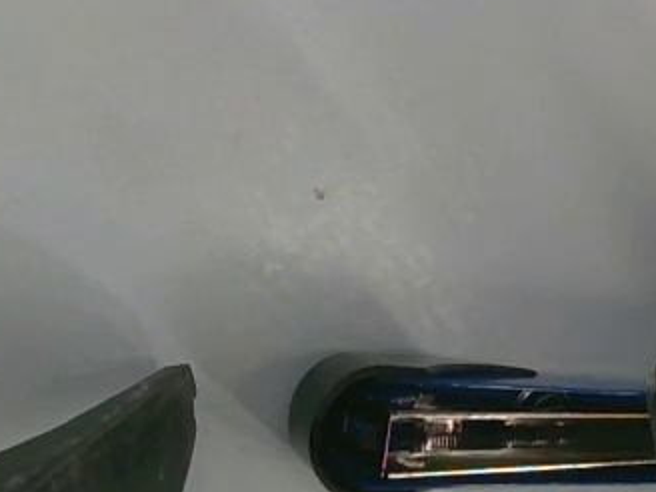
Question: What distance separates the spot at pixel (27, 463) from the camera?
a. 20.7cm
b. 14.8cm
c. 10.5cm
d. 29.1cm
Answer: c

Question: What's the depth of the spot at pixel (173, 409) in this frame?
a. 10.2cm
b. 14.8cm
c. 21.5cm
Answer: b

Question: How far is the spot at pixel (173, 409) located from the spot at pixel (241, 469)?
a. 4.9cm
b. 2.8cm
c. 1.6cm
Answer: b

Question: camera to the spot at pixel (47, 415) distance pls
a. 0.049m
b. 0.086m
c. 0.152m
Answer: c

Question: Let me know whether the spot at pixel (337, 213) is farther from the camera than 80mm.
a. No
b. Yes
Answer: b

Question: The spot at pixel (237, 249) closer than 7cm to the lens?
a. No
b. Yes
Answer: a

